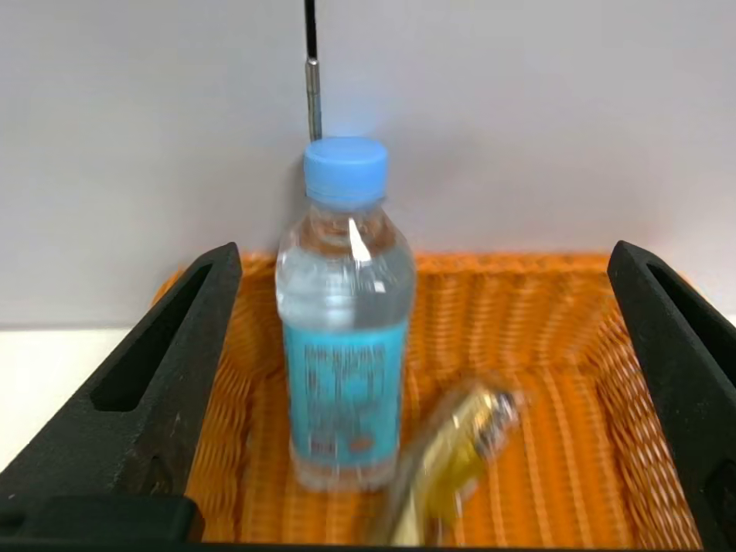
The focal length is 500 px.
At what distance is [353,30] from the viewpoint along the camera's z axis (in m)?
0.205

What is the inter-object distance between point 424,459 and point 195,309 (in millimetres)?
202

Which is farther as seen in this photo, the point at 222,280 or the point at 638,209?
the point at 638,209

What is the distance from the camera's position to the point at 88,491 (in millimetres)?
62

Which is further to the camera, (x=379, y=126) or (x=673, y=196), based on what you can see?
(x=673, y=196)

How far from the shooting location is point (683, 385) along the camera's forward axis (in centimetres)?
8.5

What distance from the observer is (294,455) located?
0.258 metres

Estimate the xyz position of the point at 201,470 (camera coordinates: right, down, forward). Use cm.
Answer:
(-8.3, 9.7, 25.0)

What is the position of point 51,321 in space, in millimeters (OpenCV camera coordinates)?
(-214, 31, 342)

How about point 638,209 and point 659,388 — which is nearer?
point 659,388

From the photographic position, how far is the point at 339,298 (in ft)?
0.700

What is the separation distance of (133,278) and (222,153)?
0.117 metres

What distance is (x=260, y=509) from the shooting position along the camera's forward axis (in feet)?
0.910

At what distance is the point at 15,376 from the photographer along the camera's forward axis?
1.071 ft

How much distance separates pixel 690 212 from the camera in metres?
0.288

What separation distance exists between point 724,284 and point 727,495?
1.126 feet

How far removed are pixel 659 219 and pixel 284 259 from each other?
0.221m
